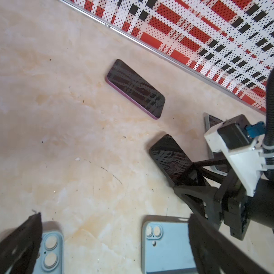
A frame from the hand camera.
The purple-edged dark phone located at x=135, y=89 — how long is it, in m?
Roughly 0.145 m.
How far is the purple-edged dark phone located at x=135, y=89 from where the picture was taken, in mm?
Looks like 342 mm.
